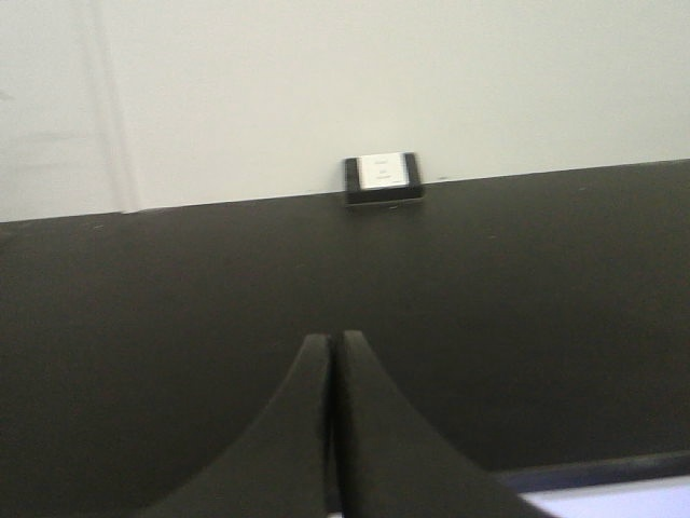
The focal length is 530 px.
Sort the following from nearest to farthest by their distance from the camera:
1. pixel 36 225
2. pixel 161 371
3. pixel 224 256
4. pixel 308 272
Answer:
pixel 161 371 → pixel 308 272 → pixel 224 256 → pixel 36 225

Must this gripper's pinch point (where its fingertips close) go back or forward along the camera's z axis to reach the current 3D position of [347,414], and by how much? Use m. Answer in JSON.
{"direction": "back", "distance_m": 0.029}

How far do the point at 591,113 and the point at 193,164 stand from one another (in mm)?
777

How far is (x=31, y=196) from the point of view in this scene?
1.032 m

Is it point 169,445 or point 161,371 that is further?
point 161,371

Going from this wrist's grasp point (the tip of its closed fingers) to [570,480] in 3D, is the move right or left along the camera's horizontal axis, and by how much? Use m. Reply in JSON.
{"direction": "right", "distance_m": 0.171}

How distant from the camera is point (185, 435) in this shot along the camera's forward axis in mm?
451

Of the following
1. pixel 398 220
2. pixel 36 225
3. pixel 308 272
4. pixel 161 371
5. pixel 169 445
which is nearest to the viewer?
pixel 169 445

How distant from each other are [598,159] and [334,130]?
53.4 centimetres

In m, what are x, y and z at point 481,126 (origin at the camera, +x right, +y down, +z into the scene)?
(0.289, -0.210, 1.030)

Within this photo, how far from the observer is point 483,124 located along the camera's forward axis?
1.028m

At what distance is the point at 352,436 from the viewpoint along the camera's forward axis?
8.6 centimetres

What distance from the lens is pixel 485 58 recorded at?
0.981 meters

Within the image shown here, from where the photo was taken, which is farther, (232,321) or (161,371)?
(232,321)

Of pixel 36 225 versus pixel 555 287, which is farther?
pixel 36 225

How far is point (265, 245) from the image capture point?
32.84 inches

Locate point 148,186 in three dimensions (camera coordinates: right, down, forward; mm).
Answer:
(-360, -96, 1039)

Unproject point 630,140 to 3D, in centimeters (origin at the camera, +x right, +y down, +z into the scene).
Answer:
(59.0, -18.7, 105.6)

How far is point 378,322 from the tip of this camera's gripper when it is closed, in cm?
48.5

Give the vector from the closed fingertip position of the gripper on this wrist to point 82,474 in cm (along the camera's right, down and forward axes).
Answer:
(-19.6, 15.8, 29.8)

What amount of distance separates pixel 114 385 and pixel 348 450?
0.500 metres

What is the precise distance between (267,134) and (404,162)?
268 millimetres

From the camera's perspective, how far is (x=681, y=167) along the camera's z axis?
1029mm

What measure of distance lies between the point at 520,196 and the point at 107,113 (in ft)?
2.518

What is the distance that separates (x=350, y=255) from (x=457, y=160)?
400 millimetres

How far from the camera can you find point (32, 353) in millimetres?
593

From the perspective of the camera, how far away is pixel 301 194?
1061mm
